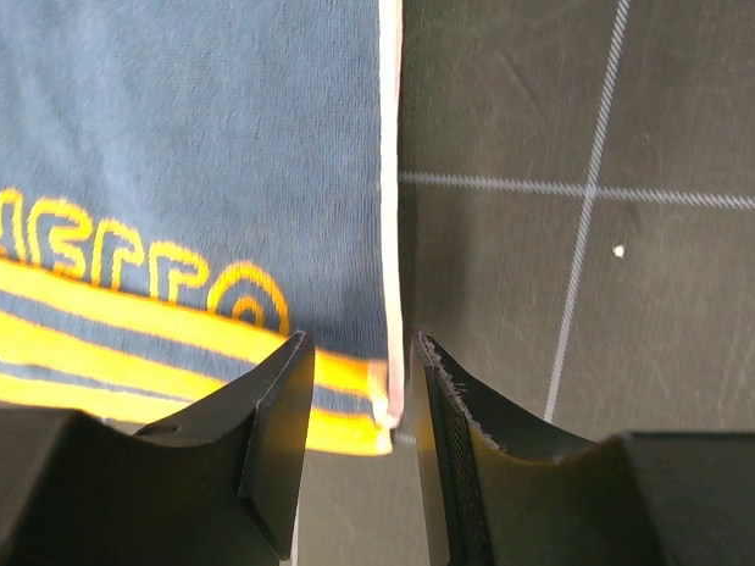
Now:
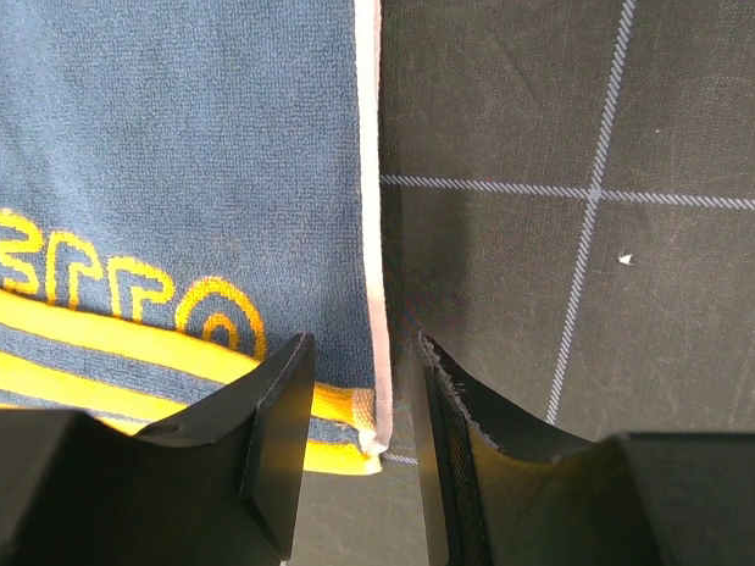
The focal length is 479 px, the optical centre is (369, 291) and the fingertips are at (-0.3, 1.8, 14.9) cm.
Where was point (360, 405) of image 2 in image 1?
[375, 377]
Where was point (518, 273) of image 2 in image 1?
[522, 264]
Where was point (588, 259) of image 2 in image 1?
[585, 251]
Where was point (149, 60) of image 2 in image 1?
[197, 70]
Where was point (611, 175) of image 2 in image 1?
[606, 174]
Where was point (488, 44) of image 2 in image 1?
[496, 58]
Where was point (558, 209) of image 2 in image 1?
[557, 205]
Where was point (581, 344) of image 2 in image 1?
[579, 330]
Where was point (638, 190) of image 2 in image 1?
[630, 188]
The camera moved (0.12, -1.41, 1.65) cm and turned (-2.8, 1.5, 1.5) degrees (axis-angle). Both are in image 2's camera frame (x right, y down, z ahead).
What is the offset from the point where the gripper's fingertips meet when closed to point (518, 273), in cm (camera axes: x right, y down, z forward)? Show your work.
Match in image 1: (522, 264)
Lens distortion: small
Without the rotation = (522, 264) rotated by (2.8, -1.5, -1.5) degrees = (508, 237)
Shift in y = 237 − 273 = -36 px
Pixels from centre = 237 − 291 = -54 px
Depth = (focal length × move down − pixels from centre × move ahead) / shift = (479 × (-1.41) − (-54) × 1.65) / (-36) = (-675.39 − (-89.1)) / (-36) = -586.29 / (-36) = 16.3 cm
Right of the camera = (x − centre x) × depth / focal length = (518 − 369) × 16.3 / 479 = 5.1 cm
Down from the camera = (y − centre y) × depth / focal length = (273 − 291) × 16.3 / 479 = -0.6 cm
From the fingertips = (right, down, depth) − fingertips = (5.1, -0.6, 16.3) − (-0.3, 1.8, 14.9) = (5.4, -2.4, 1.4) cm
Would closing now pinch that exact spot? no
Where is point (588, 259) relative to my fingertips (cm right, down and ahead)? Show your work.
Match in image 1: (585, 251)
Lens distortion: small
Without the rotation = (585, 251) rotated by (2.8, -1.5, -1.5) degrees = (570, 222)
Shift in y = 222 − 259 = -37 px
Pixels from centre = 222 − 291 = -69 px
Depth = (focal length × move down − pixels from centre × move ahead) / shift = (479 × (-1.41) − (-69) × 1.65) / (-37) = (-675.39 − (-113.85)) / (-37) = -561.54 / (-37) = 15.2 cm
Right of the camera = (x − centre x) × depth / focal length = (588 − 369) × 15.2 / 479 = 6.9 cm
Down from the camera = (y − centre y) × depth / focal length = (259 − 291) × 15.2 / 479 = -1.0 cm
From the fingertips = (right, down, depth) − fingertips = (6.9, -1.0, 15.2) − (-0.3, 1.8, 14.9) = (7.2, -2.8, 0.3) cm
Would closing now pinch that exact spot? no
